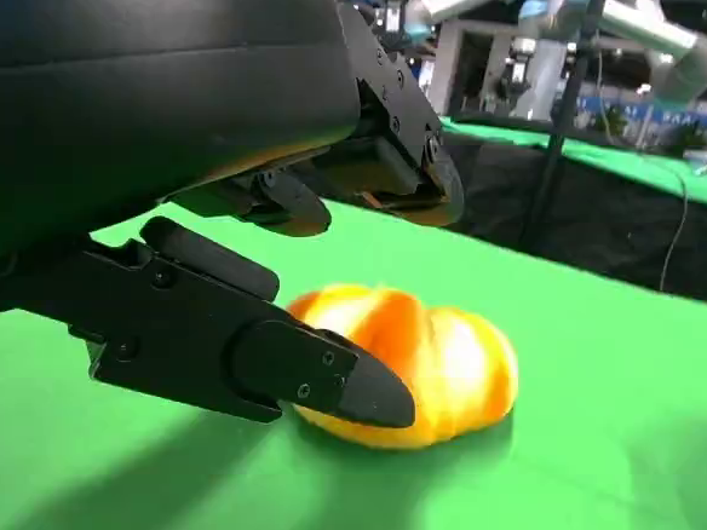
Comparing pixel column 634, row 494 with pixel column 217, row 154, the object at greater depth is pixel column 634, row 494.
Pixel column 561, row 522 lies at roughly 15.6 cm from the camera.
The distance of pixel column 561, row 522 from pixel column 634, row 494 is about 4.0 cm.
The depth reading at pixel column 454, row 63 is 498.3 cm.
